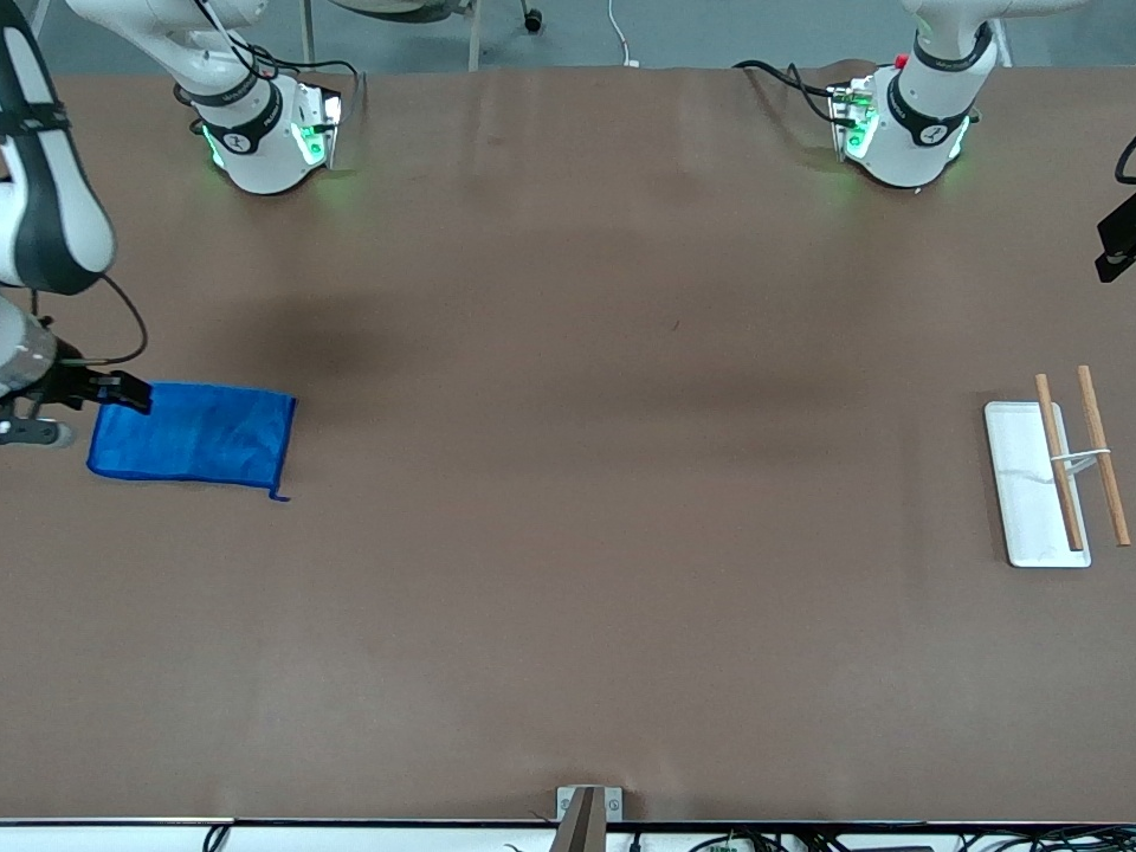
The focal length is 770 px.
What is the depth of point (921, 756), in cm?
97.7
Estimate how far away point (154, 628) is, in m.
1.06
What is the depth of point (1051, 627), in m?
1.03
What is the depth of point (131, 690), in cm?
102.8
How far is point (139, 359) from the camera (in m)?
1.20
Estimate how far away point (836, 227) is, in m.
1.26
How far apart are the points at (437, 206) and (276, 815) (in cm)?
92.7
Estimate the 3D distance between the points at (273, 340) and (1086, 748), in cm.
127.2
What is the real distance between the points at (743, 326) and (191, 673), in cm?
93.4
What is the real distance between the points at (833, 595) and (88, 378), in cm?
96.8
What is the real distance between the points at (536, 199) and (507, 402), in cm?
36.0
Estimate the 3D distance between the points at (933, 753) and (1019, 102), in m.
1.09
